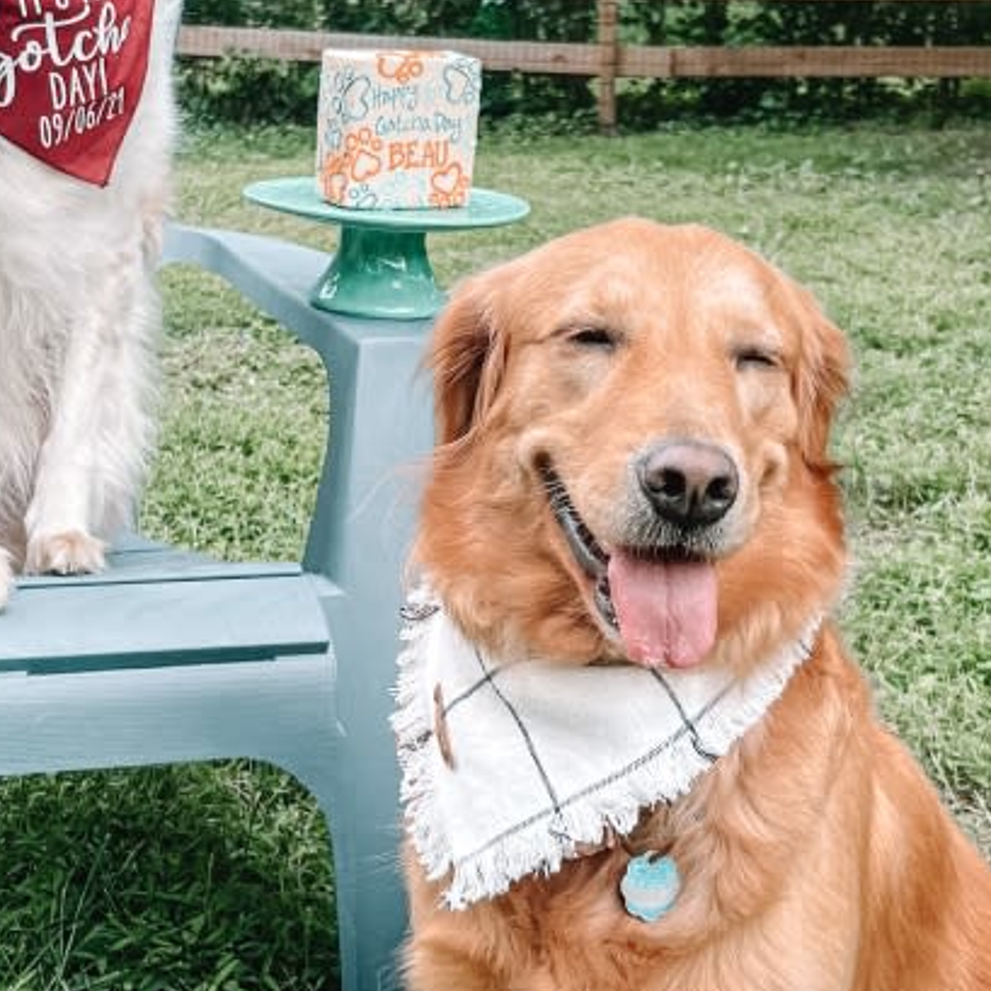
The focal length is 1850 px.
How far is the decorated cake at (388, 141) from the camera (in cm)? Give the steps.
Opposite edges: (315, 131), (477, 131)
Physical size ≈ 17.9 cm
Size in pixels = 477 − 315 = 162 px
Distance = focal length × physical size ÷ size in pixels = 1850 × 17.9 ÷ 162 = 204.4 cm
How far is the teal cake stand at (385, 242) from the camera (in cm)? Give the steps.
Opposite edges: (244, 199), (527, 217)
Physical size ≈ 32.7 cm
Size in pixels = √((527 − 244)² + (217 − 199)²) = 284 px
Distance = focal length × physical size ÷ size in pixels = 1850 × 32.7 ÷ 284 = 213.0 cm
